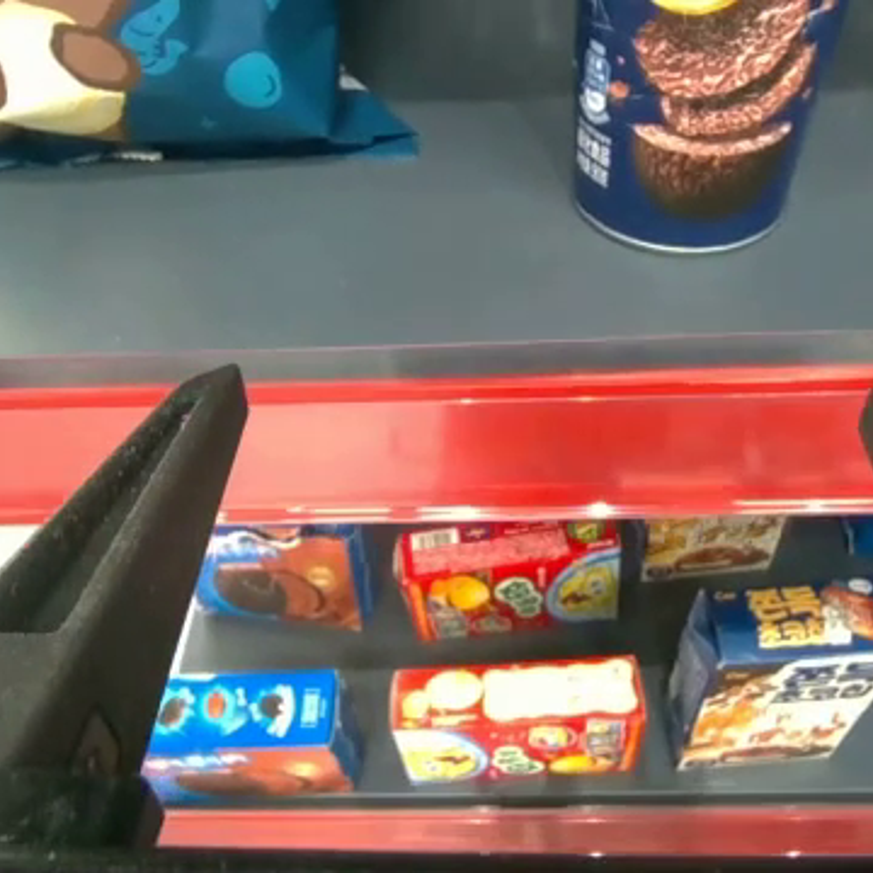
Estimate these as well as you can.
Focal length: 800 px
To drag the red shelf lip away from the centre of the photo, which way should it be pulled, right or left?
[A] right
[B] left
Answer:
[A] right
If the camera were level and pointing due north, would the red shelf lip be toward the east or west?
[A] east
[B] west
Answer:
[A] east
